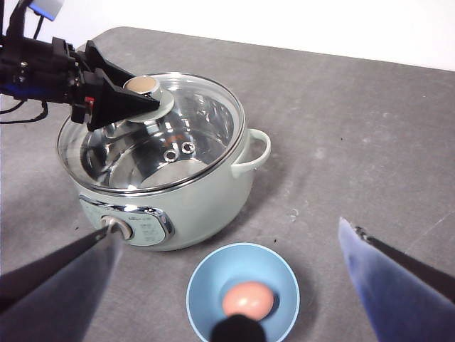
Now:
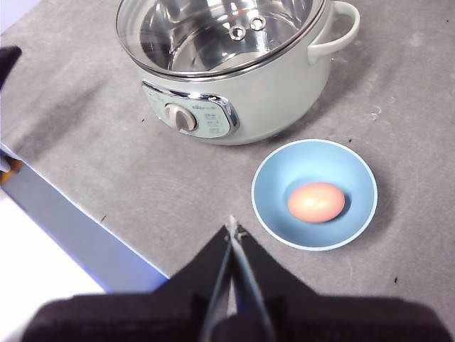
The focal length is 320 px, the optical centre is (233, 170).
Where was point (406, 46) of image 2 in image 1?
[312, 158]
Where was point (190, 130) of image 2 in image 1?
[126, 239]
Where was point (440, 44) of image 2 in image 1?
[338, 157]
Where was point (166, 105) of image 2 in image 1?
[102, 216]
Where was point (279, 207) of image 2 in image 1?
[213, 310]
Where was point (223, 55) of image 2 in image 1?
[159, 165]
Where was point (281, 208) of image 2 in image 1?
[216, 311]
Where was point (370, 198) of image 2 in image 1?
[294, 296]
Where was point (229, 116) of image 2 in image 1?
[164, 225]
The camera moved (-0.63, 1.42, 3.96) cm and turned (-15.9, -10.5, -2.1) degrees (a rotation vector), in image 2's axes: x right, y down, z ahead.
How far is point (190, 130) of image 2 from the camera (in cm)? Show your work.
Same point in image 1: (126, 239)
Lens distortion: small
Corrected for the turn = (126, 239) rotated by (15.9, 10.5, 2.1) degrees = (189, 145)
Shift in y = 145 - 130 = 15 px
Pixels from centre = 145 - 170 = -25 px
Depth = (focal length * move down - pixels from centre * move ahead) / shift = (320 * 1.42 - (-25) * 3.96) / 15 = (454.4 - (-99)) / 15 = 553.4 / 15 = 36.9 cm
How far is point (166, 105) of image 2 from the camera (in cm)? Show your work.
Same point in image 1: (102, 216)
Lens distortion: small
Corrected for the turn = (102, 216) rotated by (15.9, 10.5, 2.1) degrees = (167, 123)
Shift in y = 123 - 105 = 18 px
Pixels from centre = 123 - 170 = -47 px
Depth = (focal length * move down - pixels from centre * move ahead) / shift = (320 * 1.42 - (-47) * 3.96) / 18 = (454.4 - (-186.12)) / 18 = 640.52 / 18 = 35.6 cm
